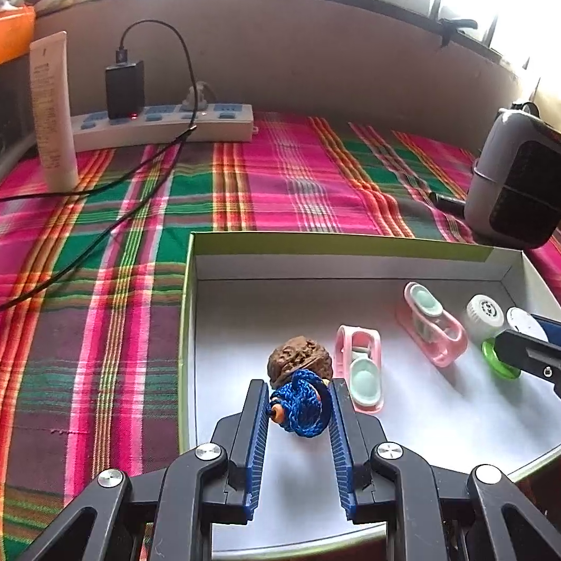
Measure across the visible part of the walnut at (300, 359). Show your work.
Actual size ≈ 2.7 cm
Opposite edges: (267, 366), (329, 354)
Size in pixels = √((329 - 267)² + (366 - 354)²) = 63 px
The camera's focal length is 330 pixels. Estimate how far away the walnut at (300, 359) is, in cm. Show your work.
Depth = focal length × actual size / size in pixels = 330 × 2.7 / 63 = 14.1 cm
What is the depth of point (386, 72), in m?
0.422
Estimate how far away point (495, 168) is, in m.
0.227
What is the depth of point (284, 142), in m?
0.340
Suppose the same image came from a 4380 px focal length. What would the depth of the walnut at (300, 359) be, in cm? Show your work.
Depth = focal length × actual size / size in pixels = 4380 × 2.7 / 63 = 187.7 cm
